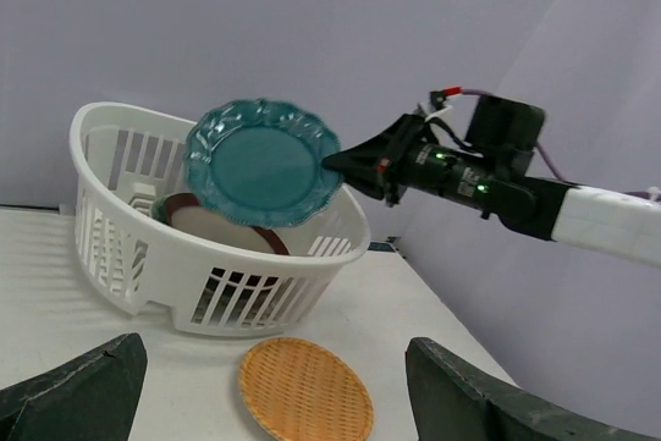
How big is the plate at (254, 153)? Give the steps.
Physical size ≈ 17.3 cm
Edges: (186, 168), (320, 160)
Size in the image = √((320 − 186)² + (168 − 160)²) = 134 px
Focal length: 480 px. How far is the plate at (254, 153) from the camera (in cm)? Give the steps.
Depth = focal length × physical size ÷ size in the image = 480 × 17.3 ÷ 134 = 62.0 cm
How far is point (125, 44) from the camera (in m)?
0.623
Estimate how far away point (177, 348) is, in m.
0.590
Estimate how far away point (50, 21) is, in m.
0.569
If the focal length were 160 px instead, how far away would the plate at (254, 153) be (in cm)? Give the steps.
Depth = focal length × physical size ÷ size in the image = 160 × 17.3 ÷ 134 = 20.7 cm
